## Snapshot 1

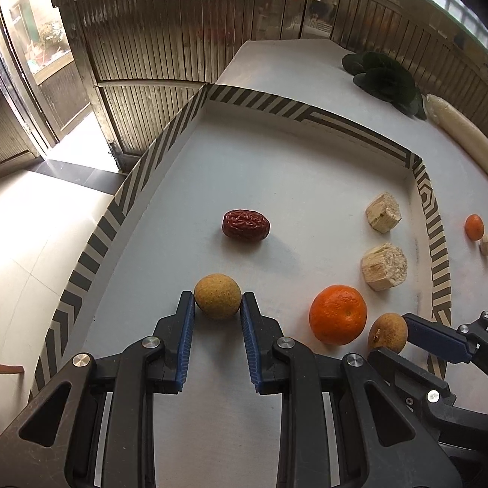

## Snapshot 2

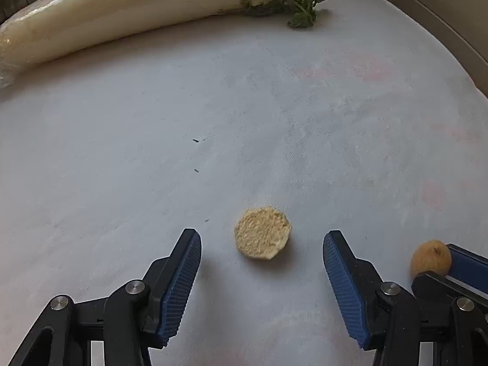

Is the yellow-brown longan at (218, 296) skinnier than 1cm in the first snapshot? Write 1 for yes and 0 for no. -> 0
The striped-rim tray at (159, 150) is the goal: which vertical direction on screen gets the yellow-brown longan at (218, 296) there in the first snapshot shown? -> up
